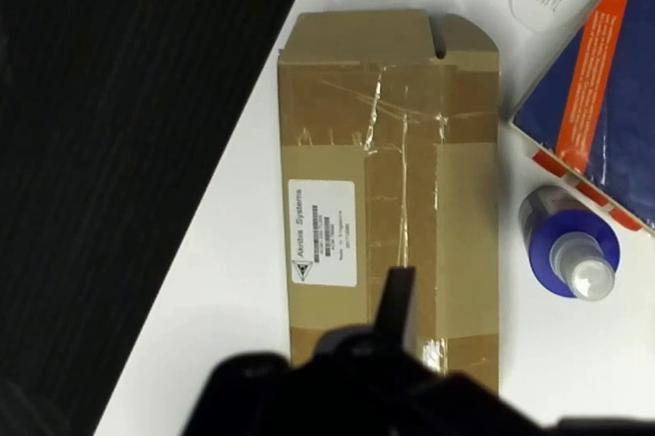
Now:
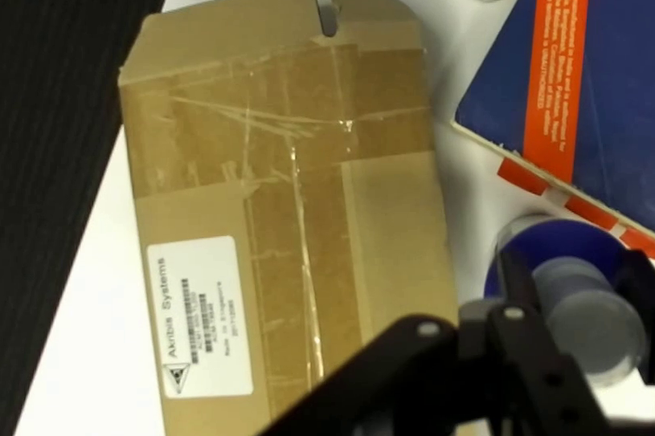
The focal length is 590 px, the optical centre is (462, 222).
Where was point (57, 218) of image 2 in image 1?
[73, 103]
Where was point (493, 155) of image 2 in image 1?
[533, 147]
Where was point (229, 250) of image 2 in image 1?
[350, 191]
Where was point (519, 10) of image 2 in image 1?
[567, 54]
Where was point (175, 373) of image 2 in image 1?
[301, 267]
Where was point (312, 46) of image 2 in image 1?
[427, 63]
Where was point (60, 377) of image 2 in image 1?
[195, 260]
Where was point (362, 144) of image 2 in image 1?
[452, 133]
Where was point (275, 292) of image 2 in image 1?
[379, 223]
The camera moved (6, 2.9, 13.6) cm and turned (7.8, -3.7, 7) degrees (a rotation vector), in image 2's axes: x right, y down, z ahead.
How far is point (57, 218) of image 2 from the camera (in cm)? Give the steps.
In image 1: (73, 103)
Lens distortion: small
With the camera's turn undone = (73, 103) rotated by (-7.8, 3.7, -7) degrees = (124, 231)
Shift in x = 124 − 57 = 67 px
Pixels from centre = 124 − 462 = -338 px
Depth = (focal length × move right − pixels from centre × move ahead) ÷ shift = (590 × 6 − (-338) × 13.6) ÷ 67 = (3540 − (-4596.8)) ÷ 67 = 8136.8 ÷ 67 = 121.4 cm
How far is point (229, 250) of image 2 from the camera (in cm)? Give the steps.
In image 1: (350, 191)
Lens distortion: small
With the camera's turn undone = (350, 191) rotated by (-7.8, 3.7, -7) degrees = (391, 283)
Shift in x = 391 − 229 = 162 px
Pixels from centre = 391 − 462 = -71 px
Depth = (focal length × move right − pixels from centre × move ahead) ÷ shift = (590 × 6 − (-71) × 13.6) ÷ 162 = (3540 − (-965.6)) ÷ 162 = 4505.6 ÷ 162 = 27.8 cm
